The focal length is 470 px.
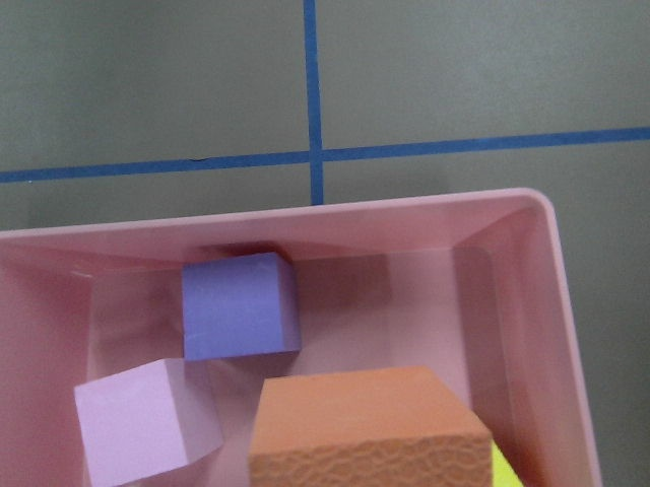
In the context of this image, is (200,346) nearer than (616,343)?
Yes

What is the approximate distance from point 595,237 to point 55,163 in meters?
0.428

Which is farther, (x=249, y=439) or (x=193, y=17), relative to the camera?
(x=193, y=17)

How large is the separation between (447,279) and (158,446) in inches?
8.39

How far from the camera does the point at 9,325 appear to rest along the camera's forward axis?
29.1cm

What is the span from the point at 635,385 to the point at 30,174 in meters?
0.487

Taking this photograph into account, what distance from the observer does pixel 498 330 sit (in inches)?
12.51

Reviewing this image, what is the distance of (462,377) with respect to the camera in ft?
1.032

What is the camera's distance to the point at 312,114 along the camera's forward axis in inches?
14.70

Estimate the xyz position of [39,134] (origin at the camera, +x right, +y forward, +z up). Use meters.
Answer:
(-0.248, 0.405, 0.093)

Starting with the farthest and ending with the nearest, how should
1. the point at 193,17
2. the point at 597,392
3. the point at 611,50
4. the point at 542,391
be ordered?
the point at 193,17 > the point at 611,50 > the point at 597,392 > the point at 542,391

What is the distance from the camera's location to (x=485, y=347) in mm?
316

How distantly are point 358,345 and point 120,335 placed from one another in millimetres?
179

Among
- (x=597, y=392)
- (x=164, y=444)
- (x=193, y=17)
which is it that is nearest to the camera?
(x=164, y=444)

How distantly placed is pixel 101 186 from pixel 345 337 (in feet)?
0.774

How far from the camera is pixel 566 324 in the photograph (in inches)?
8.70

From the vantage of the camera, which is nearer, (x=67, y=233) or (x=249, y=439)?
(x=67, y=233)

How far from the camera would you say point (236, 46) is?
0.395m

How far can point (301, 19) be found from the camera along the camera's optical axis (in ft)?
1.286

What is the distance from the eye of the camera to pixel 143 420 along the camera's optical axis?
0.279 metres

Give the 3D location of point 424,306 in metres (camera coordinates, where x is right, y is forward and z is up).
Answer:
(0.069, 0.328, -0.046)

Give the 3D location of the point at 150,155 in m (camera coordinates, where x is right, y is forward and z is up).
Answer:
(-0.144, 0.386, 0.071)

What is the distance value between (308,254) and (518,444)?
186 mm
